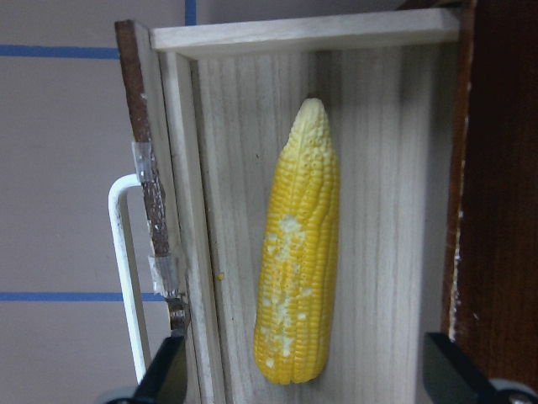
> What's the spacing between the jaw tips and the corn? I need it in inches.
3.2
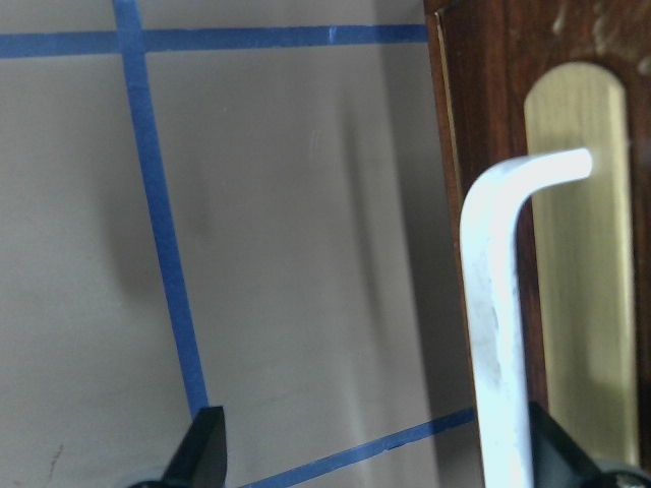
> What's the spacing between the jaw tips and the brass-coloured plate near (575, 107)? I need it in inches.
4.7
